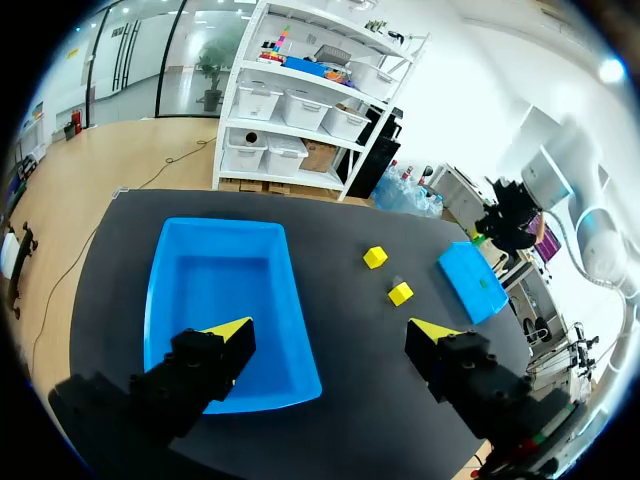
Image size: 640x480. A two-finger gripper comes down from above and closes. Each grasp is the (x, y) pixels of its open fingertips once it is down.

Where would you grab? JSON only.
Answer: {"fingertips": [[354, 254], [390, 268]]}

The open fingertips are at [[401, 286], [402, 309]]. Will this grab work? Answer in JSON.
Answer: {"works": true}

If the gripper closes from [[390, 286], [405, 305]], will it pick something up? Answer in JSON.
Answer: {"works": true}

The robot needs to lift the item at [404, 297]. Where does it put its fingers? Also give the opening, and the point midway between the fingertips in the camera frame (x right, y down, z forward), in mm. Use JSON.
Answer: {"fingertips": [[388, 283], [407, 308]], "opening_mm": 61, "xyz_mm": [132, 100, 384]}

